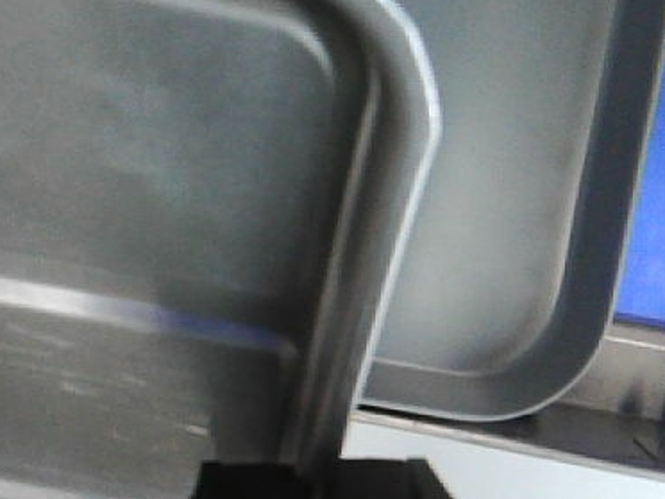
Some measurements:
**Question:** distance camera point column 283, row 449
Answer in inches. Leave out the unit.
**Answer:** 4.9

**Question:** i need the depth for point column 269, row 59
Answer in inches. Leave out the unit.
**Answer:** 4.4

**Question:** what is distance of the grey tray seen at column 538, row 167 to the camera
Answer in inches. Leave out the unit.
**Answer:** 9.7

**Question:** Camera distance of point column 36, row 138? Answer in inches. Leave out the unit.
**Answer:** 4.8

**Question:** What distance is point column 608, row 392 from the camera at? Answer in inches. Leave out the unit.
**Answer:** 10.6

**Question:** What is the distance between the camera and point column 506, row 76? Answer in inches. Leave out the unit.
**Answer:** 9.8

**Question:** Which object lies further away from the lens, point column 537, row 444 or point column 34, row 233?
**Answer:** point column 537, row 444

